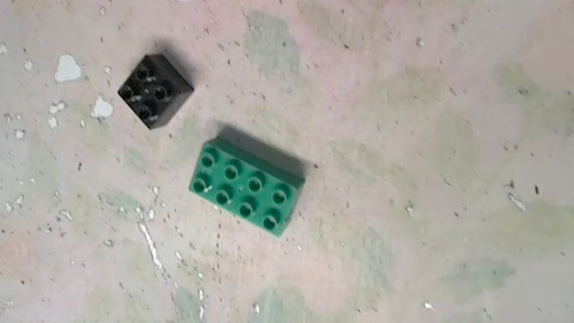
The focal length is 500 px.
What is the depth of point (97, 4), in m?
0.332
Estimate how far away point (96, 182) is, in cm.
34.9
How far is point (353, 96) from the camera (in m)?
0.296
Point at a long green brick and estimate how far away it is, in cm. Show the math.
Position in the image: (237, 181)
Endpoints: (198, 162), (292, 209)
Span in the image = sqrt((292 - 198)^2 + (209 - 162)^2) = 105 px
Real span ≈ 6.2 cm
Depth = focal length * real span / span in the image = 500 * 6.2 / 105 = 29.5 cm
